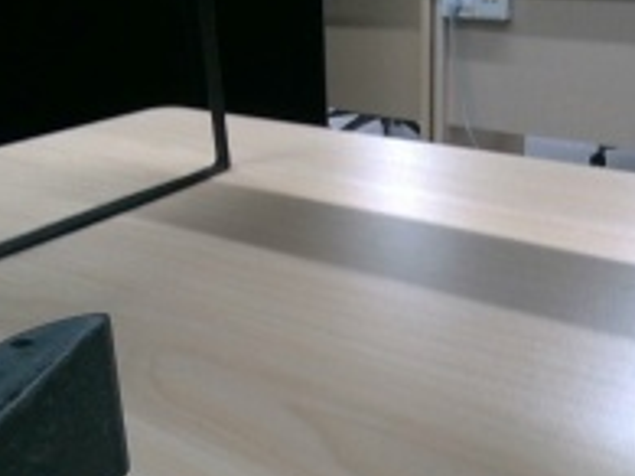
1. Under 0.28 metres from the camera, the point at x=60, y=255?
no
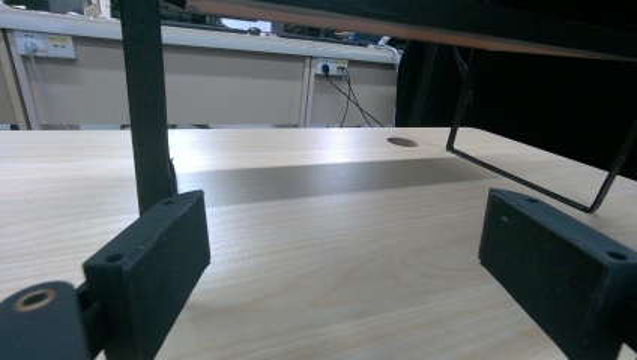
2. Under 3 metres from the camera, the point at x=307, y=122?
yes
